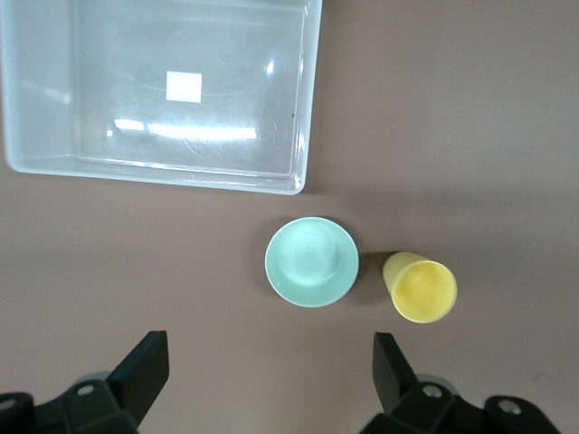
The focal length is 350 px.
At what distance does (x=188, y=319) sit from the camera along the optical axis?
0.499 meters

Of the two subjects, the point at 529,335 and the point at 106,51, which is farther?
the point at 529,335

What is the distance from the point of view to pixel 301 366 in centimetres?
51.2

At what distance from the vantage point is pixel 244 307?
49.7cm

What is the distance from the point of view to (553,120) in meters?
0.457

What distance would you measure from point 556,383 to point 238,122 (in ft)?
1.961

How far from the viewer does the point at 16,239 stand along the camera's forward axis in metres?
0.479

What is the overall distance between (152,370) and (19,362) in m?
0.529

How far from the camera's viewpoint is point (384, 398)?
13.0 centimetres

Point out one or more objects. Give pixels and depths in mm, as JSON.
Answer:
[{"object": "bowl", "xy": [311, 263], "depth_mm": 484}]

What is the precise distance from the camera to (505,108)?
0.454 m

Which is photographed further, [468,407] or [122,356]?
[122,356]

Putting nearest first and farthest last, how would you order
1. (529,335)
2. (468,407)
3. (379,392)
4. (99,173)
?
(468,407) → (379,392) → (99,173) → (529,335)

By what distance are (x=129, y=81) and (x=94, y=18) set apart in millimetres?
84

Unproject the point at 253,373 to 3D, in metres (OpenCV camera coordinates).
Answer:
(-0.057, 0.225, 0.513)

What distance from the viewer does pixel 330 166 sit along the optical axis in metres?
0.466

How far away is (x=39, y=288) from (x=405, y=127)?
1.811 ft

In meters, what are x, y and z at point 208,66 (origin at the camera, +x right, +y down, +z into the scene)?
(-0.107, -0.197, 0.444)
